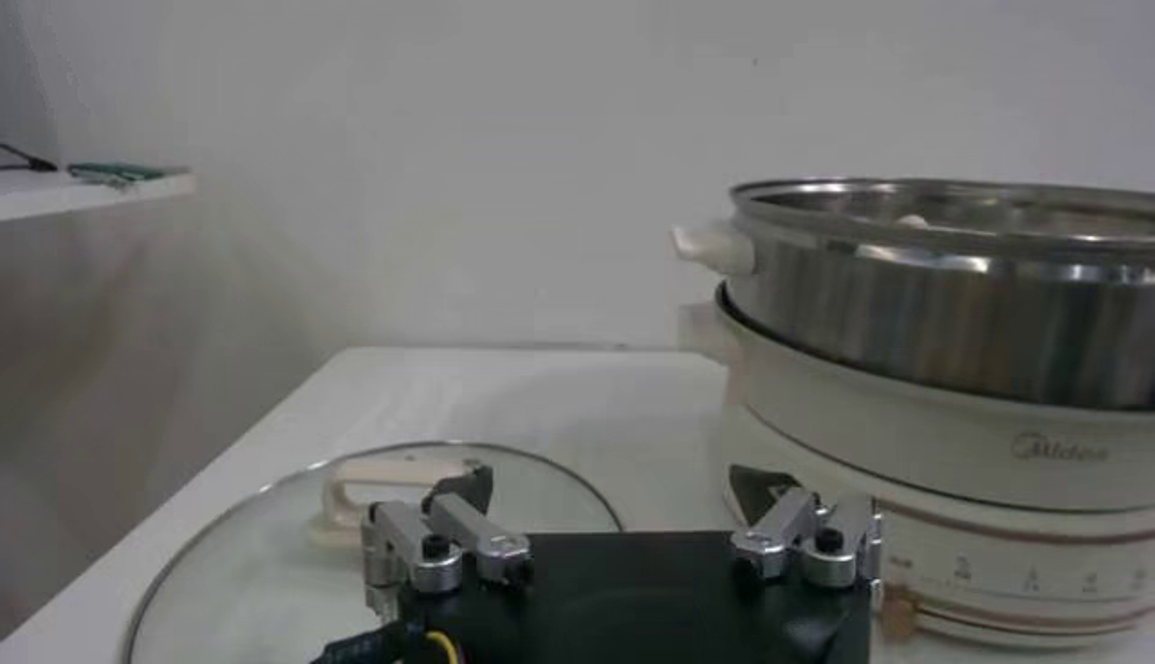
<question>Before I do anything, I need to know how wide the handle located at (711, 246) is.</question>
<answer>46 millimetres</answer>
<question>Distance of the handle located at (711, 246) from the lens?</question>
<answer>358 millimetres</answer>
